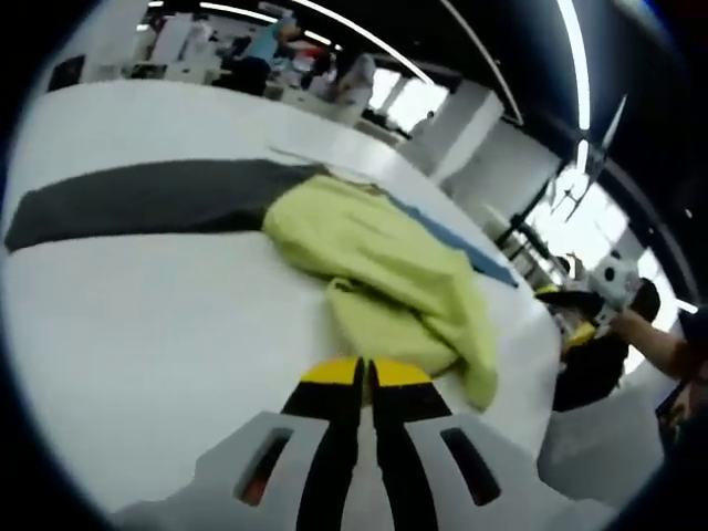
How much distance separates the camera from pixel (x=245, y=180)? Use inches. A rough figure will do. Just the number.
9
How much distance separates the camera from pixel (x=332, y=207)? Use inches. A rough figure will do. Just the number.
11
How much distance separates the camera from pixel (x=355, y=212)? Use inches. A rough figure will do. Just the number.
12
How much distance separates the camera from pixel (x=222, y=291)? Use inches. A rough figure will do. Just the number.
5
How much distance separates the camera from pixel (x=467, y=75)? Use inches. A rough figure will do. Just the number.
124
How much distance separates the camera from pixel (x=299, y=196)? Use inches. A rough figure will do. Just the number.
10
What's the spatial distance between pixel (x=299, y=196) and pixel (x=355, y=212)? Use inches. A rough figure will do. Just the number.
3
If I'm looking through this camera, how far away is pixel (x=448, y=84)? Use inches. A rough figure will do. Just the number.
144
